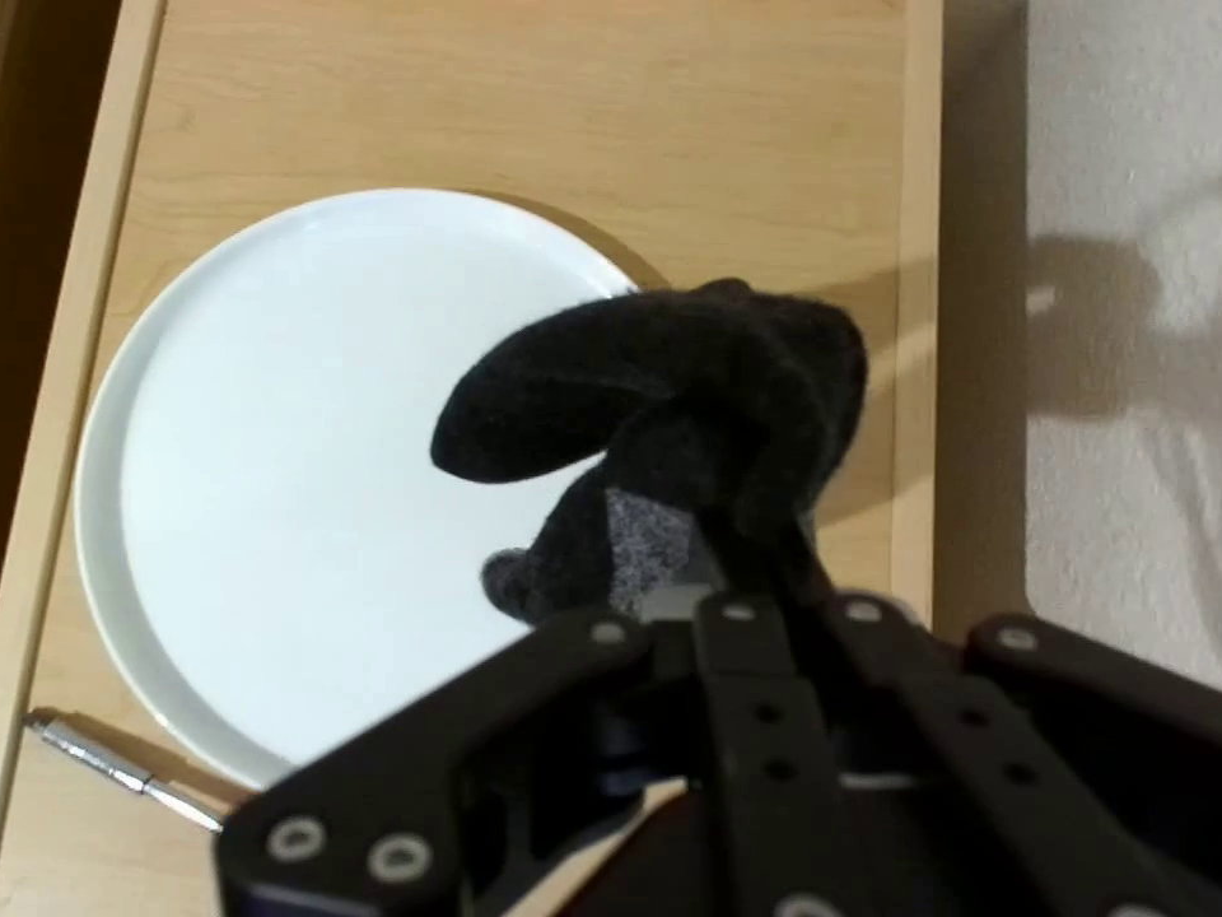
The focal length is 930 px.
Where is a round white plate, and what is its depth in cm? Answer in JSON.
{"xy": [284, 543], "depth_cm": 39.1}
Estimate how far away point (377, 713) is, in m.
0.380
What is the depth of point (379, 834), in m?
0.086
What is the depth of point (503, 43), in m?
0.445
